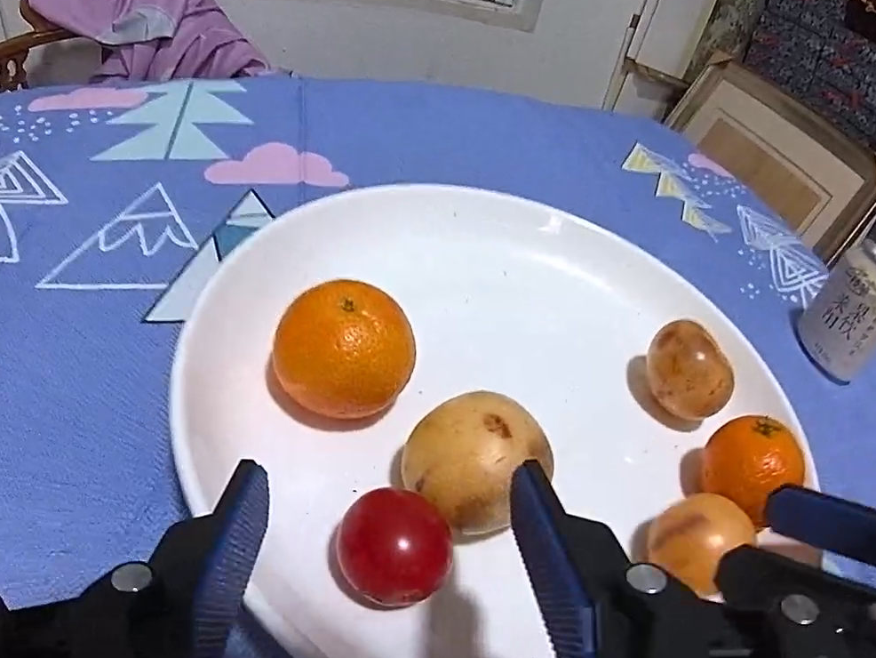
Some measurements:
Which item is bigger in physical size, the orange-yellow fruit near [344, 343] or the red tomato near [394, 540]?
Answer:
orange-yellow fruit
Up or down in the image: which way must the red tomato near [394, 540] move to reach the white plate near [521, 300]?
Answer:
up
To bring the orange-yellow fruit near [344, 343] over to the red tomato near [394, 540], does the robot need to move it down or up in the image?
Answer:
down
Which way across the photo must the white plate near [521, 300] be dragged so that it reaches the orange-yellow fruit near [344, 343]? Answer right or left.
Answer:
left
